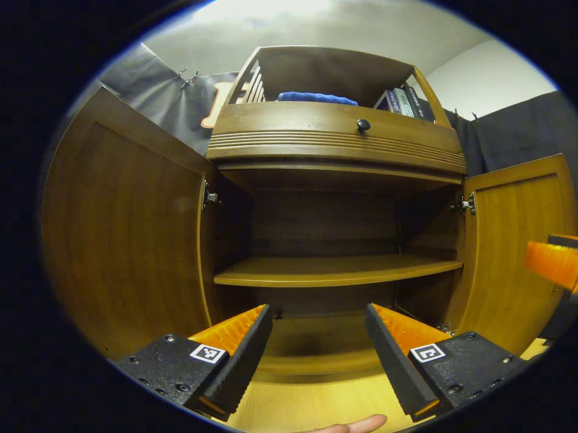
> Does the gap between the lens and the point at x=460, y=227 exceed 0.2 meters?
Yes
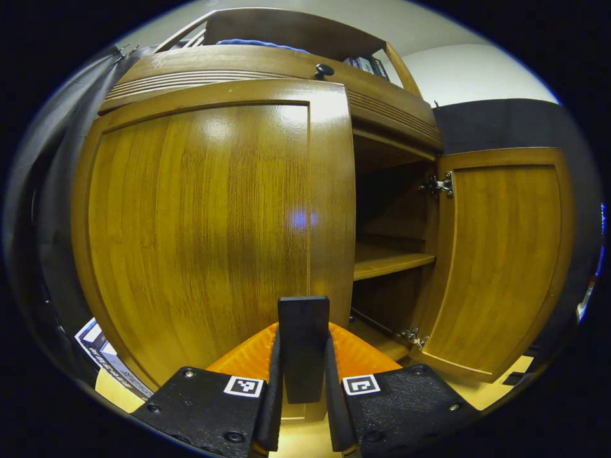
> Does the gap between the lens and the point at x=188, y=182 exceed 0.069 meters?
Yes
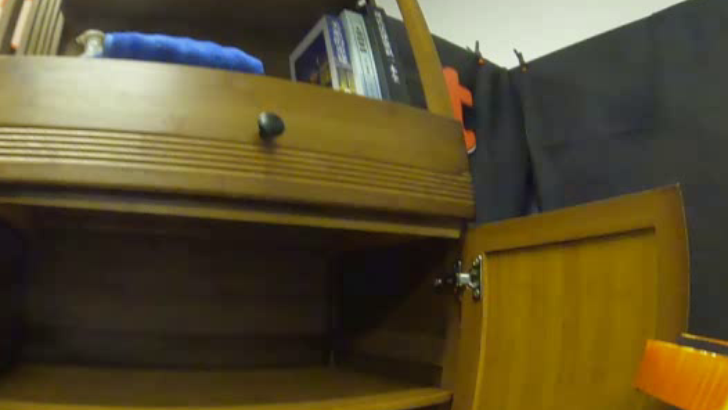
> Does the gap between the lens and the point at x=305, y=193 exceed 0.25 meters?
Yes
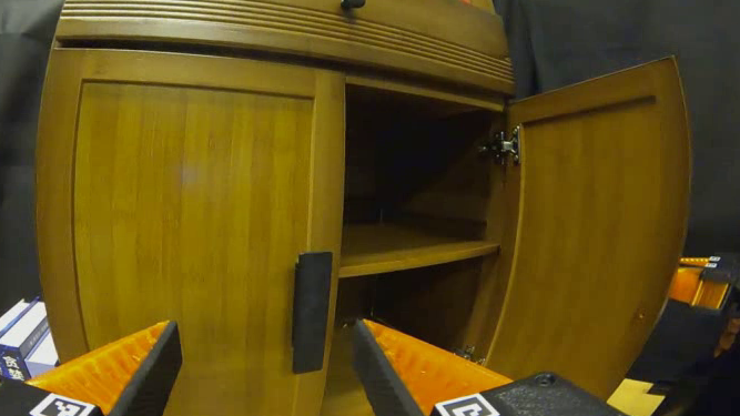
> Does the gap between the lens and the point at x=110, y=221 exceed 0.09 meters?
Yes
